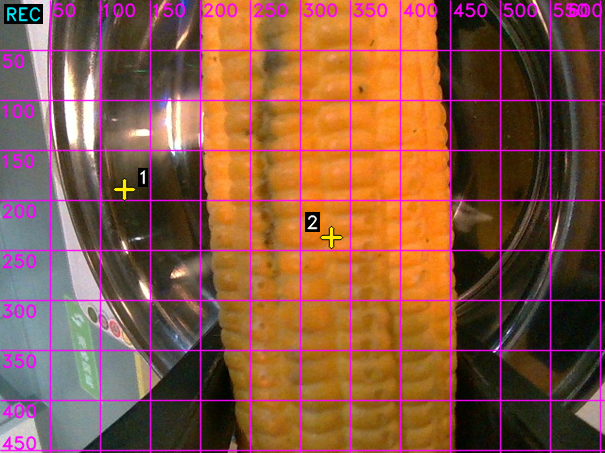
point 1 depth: 21cm.
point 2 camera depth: 6cm.
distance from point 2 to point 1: 18cm.
